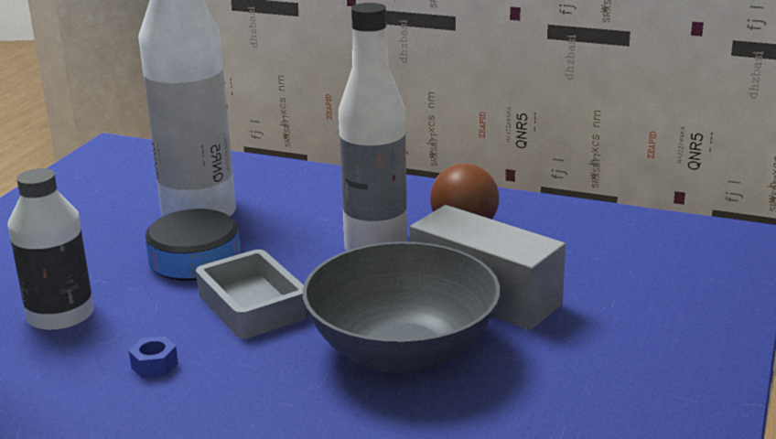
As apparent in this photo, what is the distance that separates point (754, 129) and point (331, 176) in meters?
0.51

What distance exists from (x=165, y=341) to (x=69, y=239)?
120 mm

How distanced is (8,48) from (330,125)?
3.29m

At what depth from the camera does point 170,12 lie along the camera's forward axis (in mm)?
1020

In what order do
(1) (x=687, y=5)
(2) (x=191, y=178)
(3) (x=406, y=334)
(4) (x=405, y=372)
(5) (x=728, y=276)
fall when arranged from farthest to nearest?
1. (1) (x=687, y=5)
2. (2) (x=191, y=178)
3. (5) (x=728, y=276)
4. (3) (x=406, y=334)
5. (4) (x=405, y=372)

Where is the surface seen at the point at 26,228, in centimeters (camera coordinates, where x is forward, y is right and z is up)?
(90.0, -29.1, -0.7)

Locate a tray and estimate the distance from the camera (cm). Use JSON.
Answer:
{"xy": [251, 289], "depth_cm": 98.6}

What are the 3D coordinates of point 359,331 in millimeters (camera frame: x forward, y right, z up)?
(915, -24, -92)

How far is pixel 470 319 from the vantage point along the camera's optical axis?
35.48 inches

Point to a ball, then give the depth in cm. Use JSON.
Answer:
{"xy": [466, 190], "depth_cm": 103.9}

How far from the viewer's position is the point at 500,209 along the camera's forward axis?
112.3cm

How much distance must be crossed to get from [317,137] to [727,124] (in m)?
0.55

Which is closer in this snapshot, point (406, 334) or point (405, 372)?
point (405, 372)

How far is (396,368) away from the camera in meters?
0.84

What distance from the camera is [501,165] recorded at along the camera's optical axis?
1466mm

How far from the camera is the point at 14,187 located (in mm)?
3255

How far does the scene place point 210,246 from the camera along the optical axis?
1.00 meters

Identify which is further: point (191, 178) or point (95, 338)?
point (191, 178)

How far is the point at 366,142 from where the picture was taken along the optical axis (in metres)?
0.98
